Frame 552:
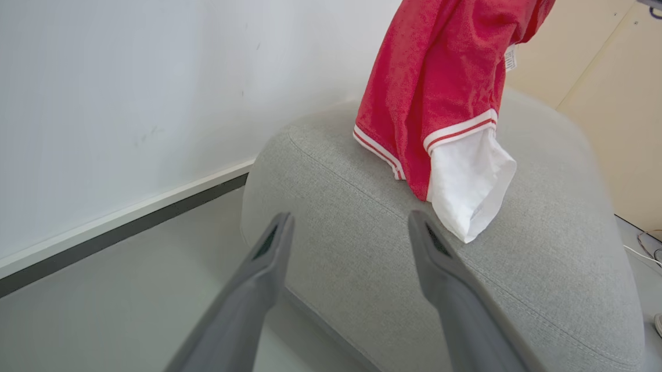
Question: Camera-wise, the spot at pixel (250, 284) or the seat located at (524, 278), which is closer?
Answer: spot at pixel (250, 284)

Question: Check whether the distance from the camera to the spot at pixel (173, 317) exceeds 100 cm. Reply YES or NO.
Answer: NO

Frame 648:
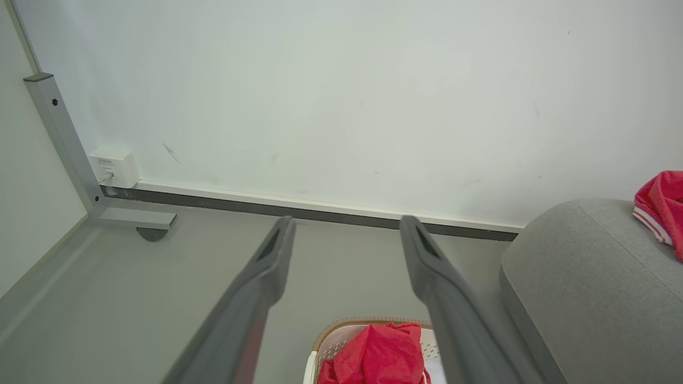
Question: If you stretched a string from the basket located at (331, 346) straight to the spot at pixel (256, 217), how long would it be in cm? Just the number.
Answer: 50.3

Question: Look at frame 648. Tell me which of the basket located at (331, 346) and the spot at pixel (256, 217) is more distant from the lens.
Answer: spot at pixel (256, 217)

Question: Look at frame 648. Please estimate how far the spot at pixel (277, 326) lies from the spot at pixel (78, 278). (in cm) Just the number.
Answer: 46.6

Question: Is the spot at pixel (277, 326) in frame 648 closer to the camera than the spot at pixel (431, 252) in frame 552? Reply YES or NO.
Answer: NO

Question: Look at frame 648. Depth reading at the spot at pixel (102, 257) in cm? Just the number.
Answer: 61.5

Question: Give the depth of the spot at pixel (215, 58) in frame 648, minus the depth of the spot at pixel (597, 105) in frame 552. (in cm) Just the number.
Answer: -64.5

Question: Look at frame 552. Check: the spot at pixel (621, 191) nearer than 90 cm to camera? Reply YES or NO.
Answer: NO

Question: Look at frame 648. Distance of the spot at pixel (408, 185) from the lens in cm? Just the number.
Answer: 77.1

